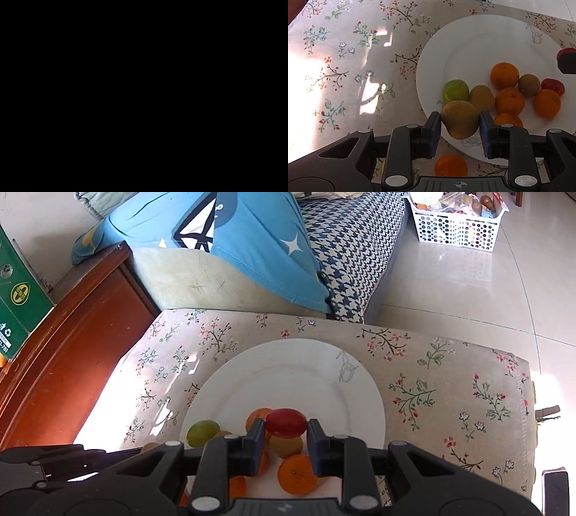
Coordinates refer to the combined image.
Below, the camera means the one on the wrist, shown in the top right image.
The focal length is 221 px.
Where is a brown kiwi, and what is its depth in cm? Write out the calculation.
Location: (482, 97)
Opposite edges: (469, 98), (494, 98)
Apparent size = 494 − 469 = 25 px
Physical size ≈ 2.6 cm
Distance from the camera = focal length × physical size / apparent size = 221 × 2.6 / 25 = 23.0 cm
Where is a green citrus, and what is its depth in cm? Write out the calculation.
Location: (455, 91)
Opposite edges: (441, 93), (468, 89)
Apparent size = √((468 − 441)² + (93 − 89)²) = 27 px
Physical size ≈ 2.7 cm
Distance from the camera = focal length × physical size / apparent size = 221 × 2.7 / 27 = 22.1 cm
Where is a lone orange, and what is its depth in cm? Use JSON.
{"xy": [451, 165], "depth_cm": 17.9}
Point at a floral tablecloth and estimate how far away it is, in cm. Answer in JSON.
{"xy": [343, 51], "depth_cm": 25.7}
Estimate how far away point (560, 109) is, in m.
0.240
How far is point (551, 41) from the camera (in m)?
0.297
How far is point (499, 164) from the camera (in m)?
0.192
